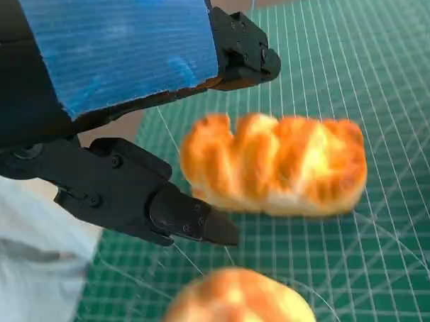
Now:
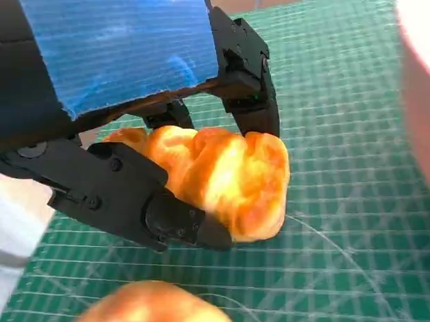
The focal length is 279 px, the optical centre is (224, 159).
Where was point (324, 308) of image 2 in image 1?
[380, 284]
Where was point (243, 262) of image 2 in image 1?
[300, 248]
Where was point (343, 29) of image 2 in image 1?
[365, 25]
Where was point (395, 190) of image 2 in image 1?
out of view
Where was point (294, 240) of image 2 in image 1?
[344, 226]
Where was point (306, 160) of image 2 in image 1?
hidden
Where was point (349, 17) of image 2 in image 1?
[370, 12]
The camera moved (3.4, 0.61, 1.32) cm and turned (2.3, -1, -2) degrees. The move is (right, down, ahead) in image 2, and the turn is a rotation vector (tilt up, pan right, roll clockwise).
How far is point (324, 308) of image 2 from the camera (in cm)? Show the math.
In image 1: (380, 284)
Lens distortion: small
Without the rotation = (380, 284) rotated by (-2.3, 1, 2) degrees = (385, 305)
Parallax in x = 385 − 324 = 61 px
Pixels from centre = 385 − 224 = 161 px
Depth = (focal length × move right − pixels from centre × move ahead) / parallax = (279 × 3.4 − 161 × 1.32) / 61 = (948.6 − 212.52) / 61 = 736.08 / 61 = 12.1 cm
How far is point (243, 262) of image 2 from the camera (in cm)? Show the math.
In image 1: (300, 248)
Lens distortion: small
Without the rotation = (300, 248) rotated by (-2.3, 1, 2) degrees = (303, 264)
Parallax in x = 303 − 243 = 60 px
Pixels from centre = 303 − 224 = 79 px
Depth = (focal length × move right − pixels from centre × move ahead) / parallax = (279 × 3.4 − 79 × 1.32) / 60 = (948.6 − 104.28) / 60 = 844.32 / 60 = 14.1 cm
